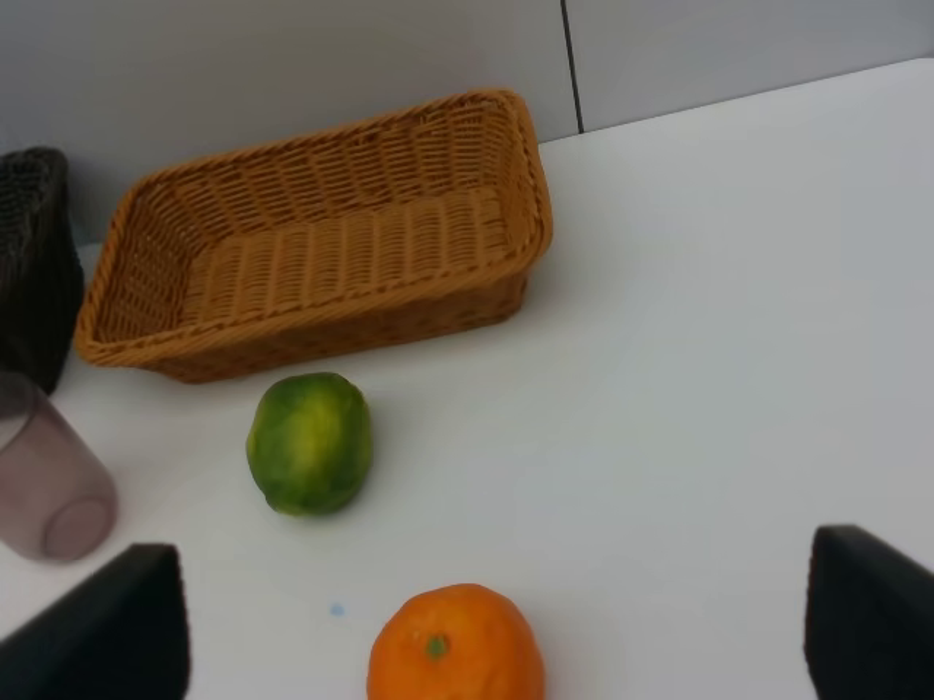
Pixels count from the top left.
how to center the jaws on the tangerine? left or right, up or down, how much
Roughly is fine. Say it as you would aloud.
left zero inches and down five inches
How much farther forward along the gripper's pointing direction is the tangerine than the fingertips? Roughly is fine. Say it as you would aloud.
six inches
How far ahead of your fingertips is the green fruit, counting only the way the gripper faces? Roughly is fine. Say it as you would aloud.
ten inches
how much left or right till im lined up with the cup
Roughly is fine. Say it as you would aloud.
left eight inches
Say whether the arm needs to shift left or right to align with the green fruit.
left
How far does the hand need to go straight ahead to be even with the cup? Roughly is fine. Say it as you would aloud.
ten inches
